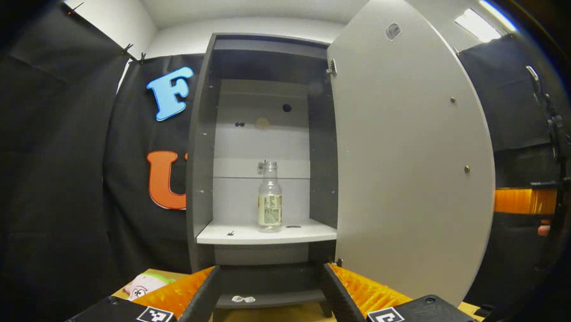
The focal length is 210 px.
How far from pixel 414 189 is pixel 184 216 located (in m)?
0.84

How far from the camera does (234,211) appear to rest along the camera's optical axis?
650 mm

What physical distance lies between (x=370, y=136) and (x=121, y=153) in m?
1.00

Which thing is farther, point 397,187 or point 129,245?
point 129,245

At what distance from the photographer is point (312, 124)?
2.299 ft

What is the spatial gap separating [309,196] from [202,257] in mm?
433

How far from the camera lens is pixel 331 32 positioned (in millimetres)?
1369

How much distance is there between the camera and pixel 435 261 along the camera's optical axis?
7.02 inches

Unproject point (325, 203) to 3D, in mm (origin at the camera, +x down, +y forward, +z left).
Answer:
(136, 566, -116)

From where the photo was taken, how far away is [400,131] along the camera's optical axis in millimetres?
283

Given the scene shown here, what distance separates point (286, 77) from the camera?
0.70 metres

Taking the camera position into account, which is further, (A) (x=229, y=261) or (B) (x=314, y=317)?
(A) (x=229, y=261)

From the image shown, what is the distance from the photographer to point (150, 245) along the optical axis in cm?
71.1

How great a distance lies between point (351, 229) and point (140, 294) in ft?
2.08

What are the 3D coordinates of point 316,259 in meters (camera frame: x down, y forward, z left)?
(0.349, 0.566, -0.102)

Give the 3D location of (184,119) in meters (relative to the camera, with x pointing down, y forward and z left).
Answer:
(-0.232, 0.862, 0.473)

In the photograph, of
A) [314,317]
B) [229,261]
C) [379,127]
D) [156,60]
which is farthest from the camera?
[156,60]

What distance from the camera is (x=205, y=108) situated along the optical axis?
1.575 ft

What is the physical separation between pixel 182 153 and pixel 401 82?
859 mm

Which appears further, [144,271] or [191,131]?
[144,271]

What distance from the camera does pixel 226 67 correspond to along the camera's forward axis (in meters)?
0.60

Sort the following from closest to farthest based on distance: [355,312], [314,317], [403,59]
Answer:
[355,312]
[403,59]
[314,317]

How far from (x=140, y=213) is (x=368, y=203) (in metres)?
0.91
